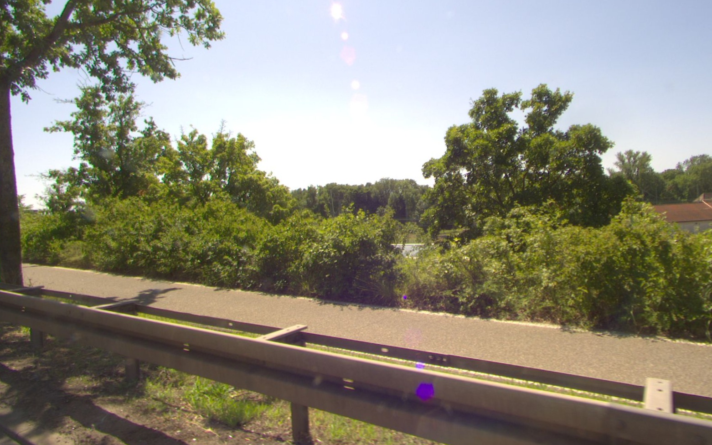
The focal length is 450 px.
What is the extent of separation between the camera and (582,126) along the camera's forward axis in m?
11.6

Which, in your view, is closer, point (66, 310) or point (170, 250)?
point (66, 310)

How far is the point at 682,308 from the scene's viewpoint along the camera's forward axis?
4.76m

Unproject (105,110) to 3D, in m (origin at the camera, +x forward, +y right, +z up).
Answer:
(18.64, -10.00, 4.34)

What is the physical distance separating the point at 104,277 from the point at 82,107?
10424mm

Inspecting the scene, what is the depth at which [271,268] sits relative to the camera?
8419 millimetres

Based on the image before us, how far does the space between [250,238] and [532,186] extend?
26.0ft

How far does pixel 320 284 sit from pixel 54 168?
1561 centimetres

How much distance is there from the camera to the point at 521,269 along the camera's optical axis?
20.1ft

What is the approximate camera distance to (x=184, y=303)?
744 cm

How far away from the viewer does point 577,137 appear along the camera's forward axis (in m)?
10.5

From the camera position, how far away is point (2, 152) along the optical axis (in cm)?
732

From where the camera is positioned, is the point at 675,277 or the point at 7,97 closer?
the point at 675,277

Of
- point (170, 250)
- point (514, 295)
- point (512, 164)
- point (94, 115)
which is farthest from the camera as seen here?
point (94, 115)

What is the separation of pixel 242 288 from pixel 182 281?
195cm

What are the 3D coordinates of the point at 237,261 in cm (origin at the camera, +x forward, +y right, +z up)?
(886, -229, -72)

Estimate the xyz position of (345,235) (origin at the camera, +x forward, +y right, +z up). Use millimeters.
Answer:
(7588, -174, -213)

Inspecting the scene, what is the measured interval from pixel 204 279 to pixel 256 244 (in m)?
1.24

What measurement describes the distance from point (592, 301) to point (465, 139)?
6890 millimetres

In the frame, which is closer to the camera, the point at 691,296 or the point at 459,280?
the point at 691,296

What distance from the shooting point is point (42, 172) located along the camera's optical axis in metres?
18.2

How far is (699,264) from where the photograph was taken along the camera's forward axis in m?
4.78

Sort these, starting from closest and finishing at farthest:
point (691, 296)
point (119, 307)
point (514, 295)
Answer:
1. point (691, 296)
2. point (514, 295)
3. point (119, 307)
